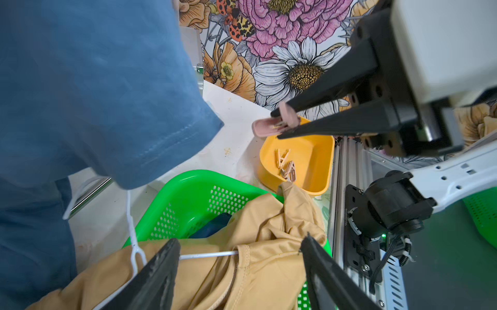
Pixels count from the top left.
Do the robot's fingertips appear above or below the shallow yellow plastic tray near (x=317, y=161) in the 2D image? Below.
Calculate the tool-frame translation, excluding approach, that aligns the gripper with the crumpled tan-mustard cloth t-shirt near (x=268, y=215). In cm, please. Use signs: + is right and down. (3.7, 10.7)
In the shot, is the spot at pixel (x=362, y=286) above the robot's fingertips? No.
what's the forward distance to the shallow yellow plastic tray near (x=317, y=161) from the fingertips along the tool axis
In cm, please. 35.8
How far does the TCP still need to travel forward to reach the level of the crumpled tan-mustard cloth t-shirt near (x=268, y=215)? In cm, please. 12.5
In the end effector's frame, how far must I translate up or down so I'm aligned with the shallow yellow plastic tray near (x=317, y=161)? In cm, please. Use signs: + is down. 15.7
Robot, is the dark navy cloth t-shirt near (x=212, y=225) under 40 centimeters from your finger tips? Yes.
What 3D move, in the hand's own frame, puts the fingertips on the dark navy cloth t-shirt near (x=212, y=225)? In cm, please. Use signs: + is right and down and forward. (-5.2, 15.1, 14.7)
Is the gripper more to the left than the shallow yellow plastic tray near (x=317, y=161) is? Yes.
